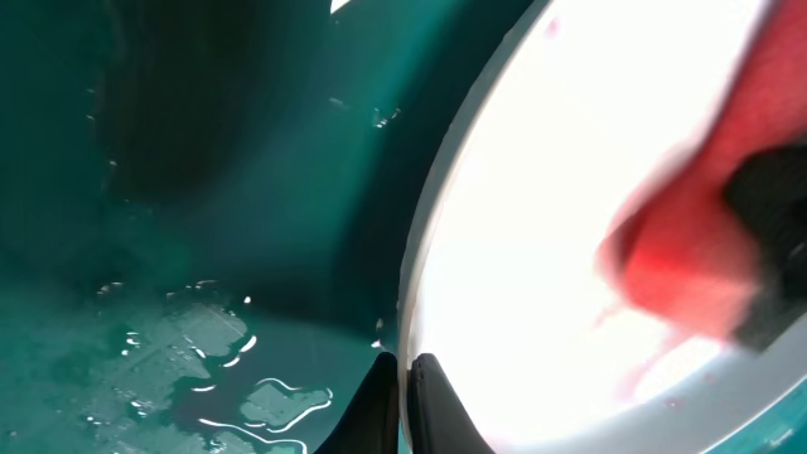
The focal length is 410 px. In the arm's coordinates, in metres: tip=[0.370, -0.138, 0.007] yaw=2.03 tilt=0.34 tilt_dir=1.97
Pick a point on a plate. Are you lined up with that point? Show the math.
Plate: pixel (542, 189)
Where the gripper would land: (389, 344)
Error right in the image ≈ 0.036 m
Error up in the image ≈ 0.039 m
Image right, in the arm's axes = (cos(yaw), sin(yaw)) = (cos(2.03), sin(2.03)) = (-0.443, 0.896)
Image up, in the arm's axes = (-sin(yaw), cos(yaw)) = (-0.896, -0.443)
Move = error right · image right + error up · image up = 0.036 · (-0.443, 0.896) + 0.039 · (-0.896, -0.443) = (-0.051, 0.015) m
New position = tip + move = (0.370, -0.138) + (-0.051, 0.015) = (0.319, -0.123) m
Length of the move = √((-0.051)² + 0.015²) = 0.053 m
Lined up (within 0.02 m)? 0.053 ≥ 0.02, so no
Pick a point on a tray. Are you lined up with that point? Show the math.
Tray: pixel (228, 151)
Where the gripper would land: (389, 344)
Error right in the image ≈ -0.028 m
Error up in the image ≈ 0.053 m
Image right, in the arm's axes = (cos(yaw), sin(yaw)) = (cos(2.03), sin(2.03)) = (-0.443, 0.896)
Image up, in the arm's axes = (-sin(yaw), cos(yaw)) = (-0.896, -0.443)
Move = error right · image right + error up · image up = -0.028 · (-0.443, 0.896) + 0.053 · (-0.896, -0.443) = (-0.035, -0.049) m
New position = tip + move = (0.370, -0.138) + (-0.035, -0.049) = (0.335, -0.187) m
Length of the move = √((-0.035)² + (-0.049)²) = 0.060 m
Lined up (within 0.02 m)? 0.060 ≥ 0.02, so no
